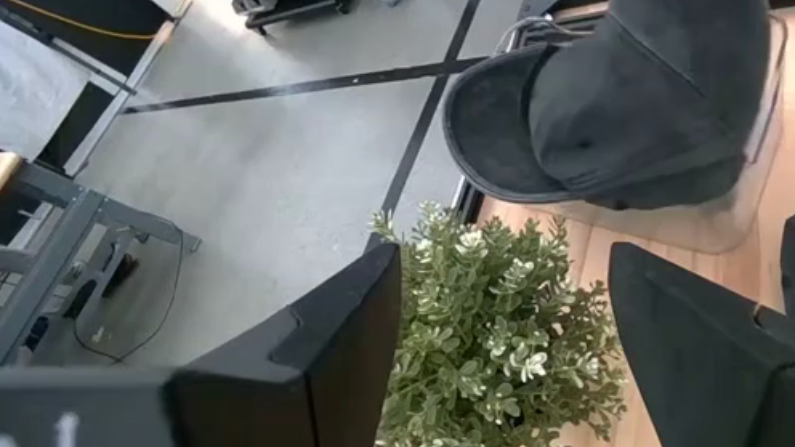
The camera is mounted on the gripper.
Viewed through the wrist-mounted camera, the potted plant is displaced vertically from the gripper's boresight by 13 cm down.
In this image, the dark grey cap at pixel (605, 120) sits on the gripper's right.
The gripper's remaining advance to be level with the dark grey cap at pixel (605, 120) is 27 cm.
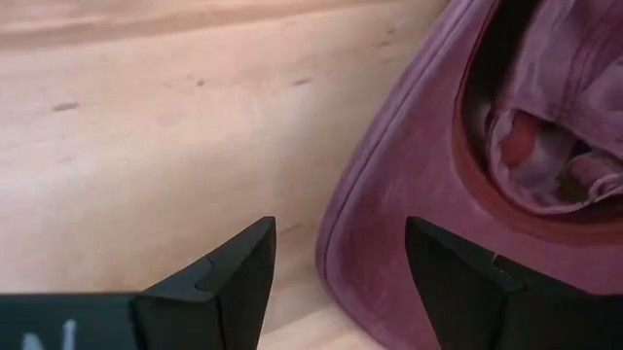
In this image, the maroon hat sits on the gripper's right.
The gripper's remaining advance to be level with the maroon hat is 5 cm.
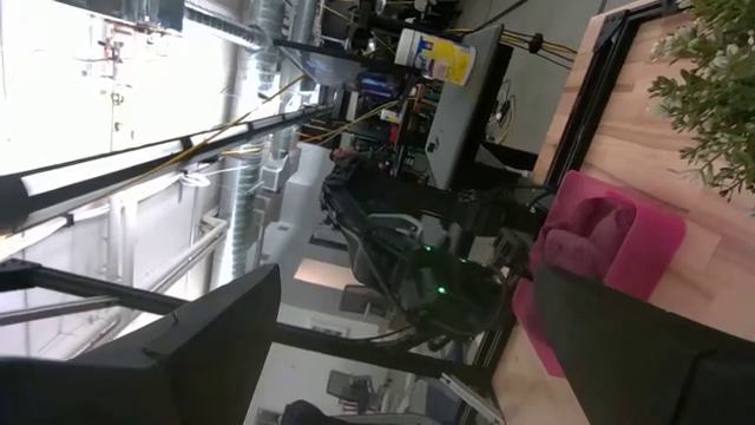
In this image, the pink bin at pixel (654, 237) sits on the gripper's right.
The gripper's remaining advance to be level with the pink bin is 30 cm.
